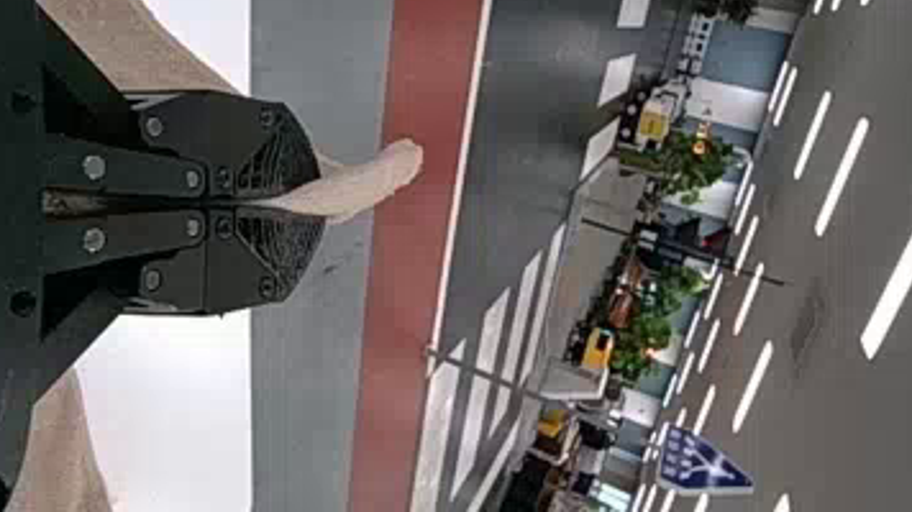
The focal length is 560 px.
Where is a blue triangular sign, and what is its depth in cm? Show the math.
Position in the image: (698, 472)
Edges: (662, 455), (752, 485)
Size in the image = sqrt((752 - 662)**2 + (485 - 455)**2) = 95 px
Real size ~ 48.2 cm
Distance = focal length * real size / size in the image = 560 * 48.2 / 95 = 284.1 cm
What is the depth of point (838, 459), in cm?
367.1
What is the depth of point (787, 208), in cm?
794.7
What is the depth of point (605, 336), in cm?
952.9
